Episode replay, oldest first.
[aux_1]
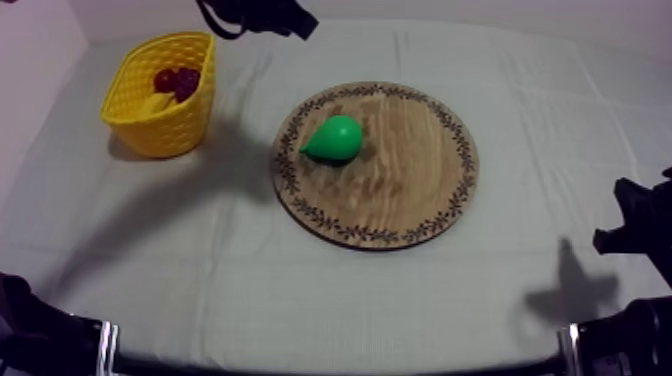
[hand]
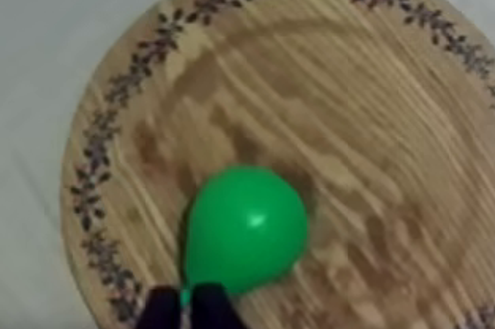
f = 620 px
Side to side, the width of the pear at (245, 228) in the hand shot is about 7.4 centimetres.
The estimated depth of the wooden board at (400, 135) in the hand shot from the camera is 40.9 centimetres.
